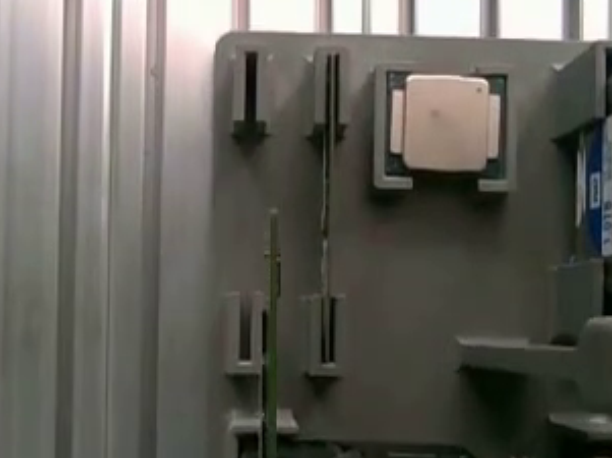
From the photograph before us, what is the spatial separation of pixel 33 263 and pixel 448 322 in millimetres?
196

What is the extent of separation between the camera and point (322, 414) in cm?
36.2

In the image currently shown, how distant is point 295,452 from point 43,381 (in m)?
0.13

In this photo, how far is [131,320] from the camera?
0.37m

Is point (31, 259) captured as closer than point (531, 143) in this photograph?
Yes

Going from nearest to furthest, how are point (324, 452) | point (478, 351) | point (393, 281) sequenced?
point (324, 452) → point (478, 351) → point (393, 281)

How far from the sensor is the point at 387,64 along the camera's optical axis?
14.90 inches

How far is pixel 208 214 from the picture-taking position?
1.237 ft

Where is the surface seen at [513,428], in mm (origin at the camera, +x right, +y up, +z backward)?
(96, -93, -373)

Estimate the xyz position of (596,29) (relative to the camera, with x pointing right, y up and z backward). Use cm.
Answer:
(13.8, 9.4, -41.1)

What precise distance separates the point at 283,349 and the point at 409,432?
2.75 inches

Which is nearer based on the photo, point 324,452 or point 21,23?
point 324,452

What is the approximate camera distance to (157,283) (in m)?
0.37

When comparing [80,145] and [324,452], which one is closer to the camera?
[324,452]

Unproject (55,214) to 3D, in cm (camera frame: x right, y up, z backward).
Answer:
(-11.8, 0.7, -37.2)

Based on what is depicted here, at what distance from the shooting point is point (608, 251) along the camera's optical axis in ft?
1.15

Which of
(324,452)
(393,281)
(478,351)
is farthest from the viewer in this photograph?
(393,281)

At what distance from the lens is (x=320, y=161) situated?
381 millimetres

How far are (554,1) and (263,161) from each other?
6.36 inches

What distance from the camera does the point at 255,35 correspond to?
0.39m

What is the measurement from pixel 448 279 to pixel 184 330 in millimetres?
125

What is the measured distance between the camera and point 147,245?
375 millimetres

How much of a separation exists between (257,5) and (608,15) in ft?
0.56
